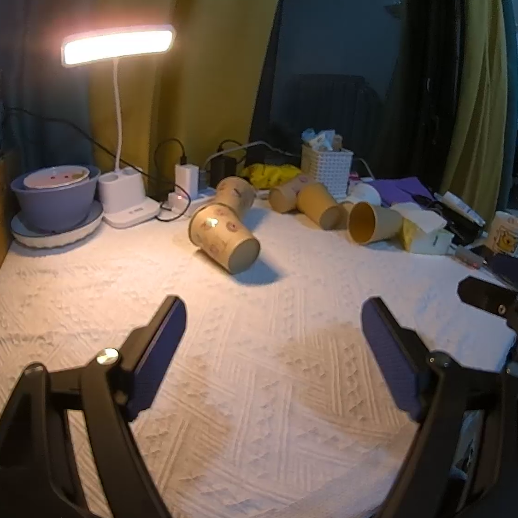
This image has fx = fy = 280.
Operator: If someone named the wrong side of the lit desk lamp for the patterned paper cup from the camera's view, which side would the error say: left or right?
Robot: Left
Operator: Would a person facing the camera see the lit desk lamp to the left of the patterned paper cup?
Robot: No
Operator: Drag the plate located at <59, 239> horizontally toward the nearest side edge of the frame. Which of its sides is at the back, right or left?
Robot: Right
